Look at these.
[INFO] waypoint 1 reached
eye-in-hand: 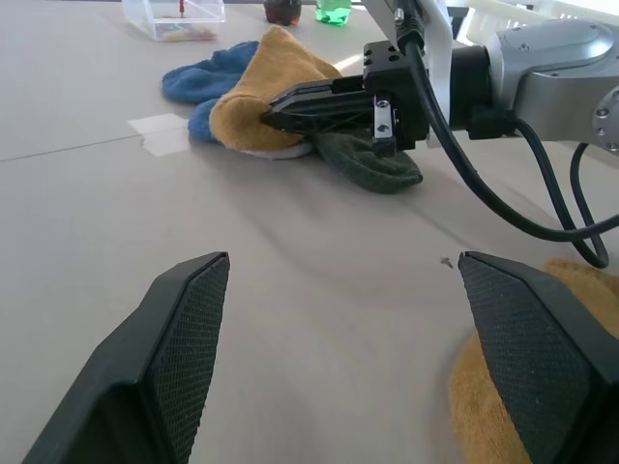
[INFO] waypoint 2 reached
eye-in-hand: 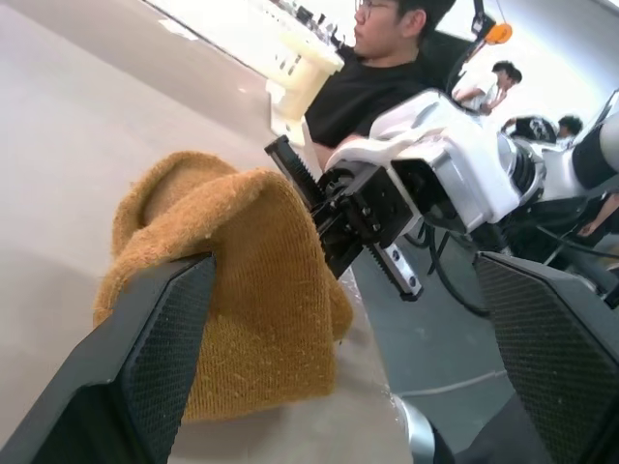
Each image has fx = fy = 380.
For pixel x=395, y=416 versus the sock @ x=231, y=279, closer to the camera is the sock @ x=231, y=279.
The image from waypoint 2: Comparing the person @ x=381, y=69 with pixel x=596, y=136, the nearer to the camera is pixel x=596, y=136.
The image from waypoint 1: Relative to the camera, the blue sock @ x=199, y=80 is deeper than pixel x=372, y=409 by 7.6 inches.
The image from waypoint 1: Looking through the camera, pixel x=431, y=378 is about 6.2 inches away.
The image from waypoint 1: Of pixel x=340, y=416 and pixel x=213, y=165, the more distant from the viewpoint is pixel x=213, y=165.
